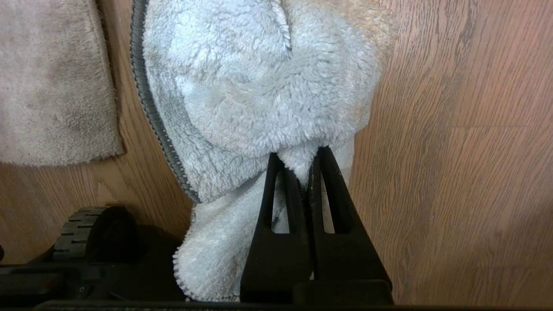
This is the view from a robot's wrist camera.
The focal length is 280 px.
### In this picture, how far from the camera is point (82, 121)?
0.450 metres

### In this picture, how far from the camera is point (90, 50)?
0.408 metres

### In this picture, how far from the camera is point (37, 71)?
0.416 metres

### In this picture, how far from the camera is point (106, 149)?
0.472 metres

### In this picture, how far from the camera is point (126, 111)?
0.448 metres

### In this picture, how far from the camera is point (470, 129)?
0.440 metres

